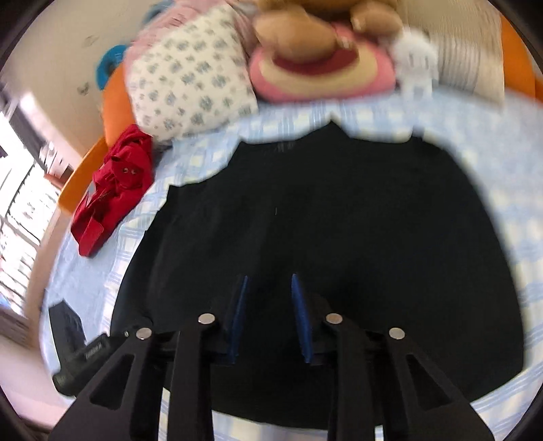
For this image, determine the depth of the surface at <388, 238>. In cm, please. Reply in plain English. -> Somewhere near 16.3 cm.
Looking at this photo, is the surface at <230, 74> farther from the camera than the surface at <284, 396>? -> yes
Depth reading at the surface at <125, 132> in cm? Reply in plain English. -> About 47.7 cm from the camera.
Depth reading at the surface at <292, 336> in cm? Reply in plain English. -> It's 15.0 cm away.
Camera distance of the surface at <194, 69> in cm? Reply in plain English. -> Estimated at 38.0 cm.
